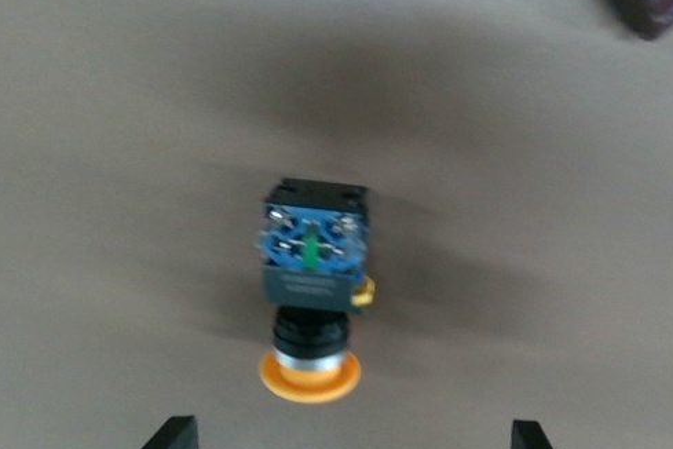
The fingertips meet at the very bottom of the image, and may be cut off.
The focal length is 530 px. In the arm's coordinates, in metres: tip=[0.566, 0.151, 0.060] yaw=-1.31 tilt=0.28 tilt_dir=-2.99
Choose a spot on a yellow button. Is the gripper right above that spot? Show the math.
Yellow button: pixel (310, 305)
Spot straight below the gripper: (371, 319)
Gap right in the image ≈ -0.019 m
Gap up in the image ≈ 0.024 m
Image right, in the arm's axes = (cos(yaw), sin(yaw)) = (cos(-1.31), sin(-1.31)) = (0.258, -0.966)
Image up, in the arm's axes = (-sin(yaw), cos(yaw)) = (0.966, 0.258)
Move = gap right × image right + gap up × image up = -0.019 × (0.258, -0.966) + 0.024 × (0.966, 0.258) = (0.018, 0.025) m
New position = tip + move = (0.566, 0.151) + (0.018, 0.025) = (0.584, 0.176) m
Distance to move = √(0.018² + 0.025²) = 0.031 m
Lined up (within 0.02 m)? 0.031 ≥ 0.02, so no
